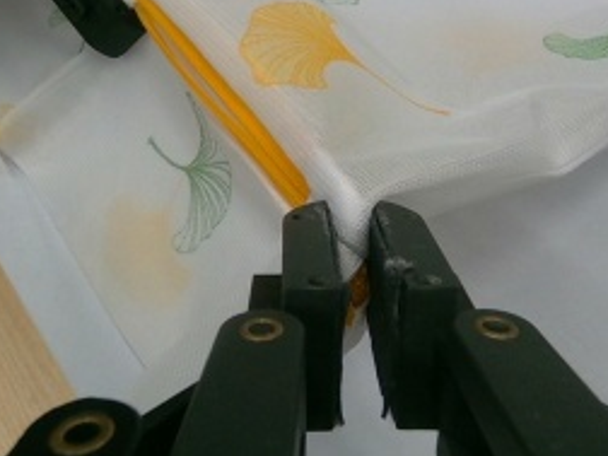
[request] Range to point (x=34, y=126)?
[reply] I'd say 23.6 cm.
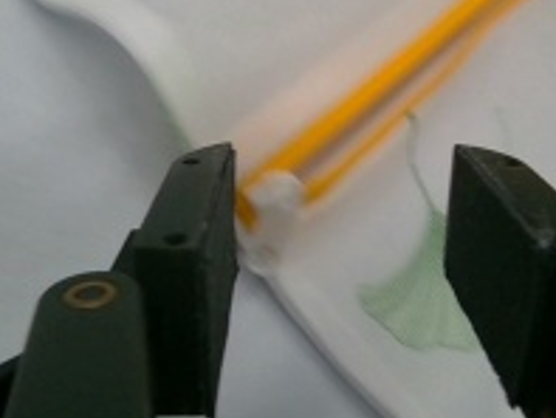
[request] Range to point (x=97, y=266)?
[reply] I'd say 13.3 cm.
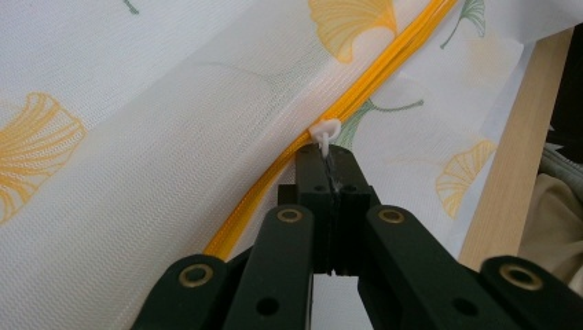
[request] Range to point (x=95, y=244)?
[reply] I'd say 7.9 cm.
